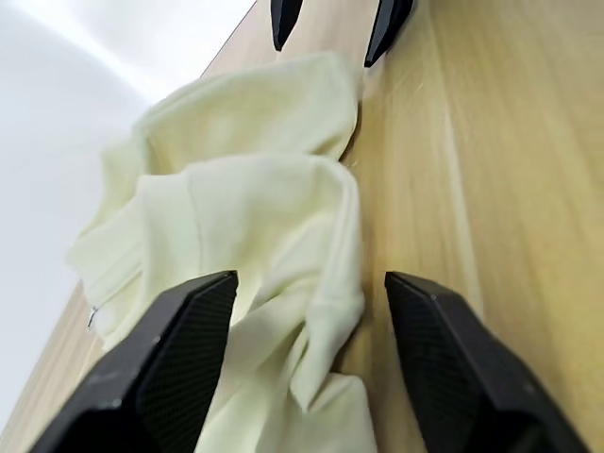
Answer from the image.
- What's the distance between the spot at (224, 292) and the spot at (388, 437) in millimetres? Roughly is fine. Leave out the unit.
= 65
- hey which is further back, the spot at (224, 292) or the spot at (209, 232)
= spot at (209, 232)
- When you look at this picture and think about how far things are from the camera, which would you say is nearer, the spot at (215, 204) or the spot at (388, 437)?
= spot at (388, 437)
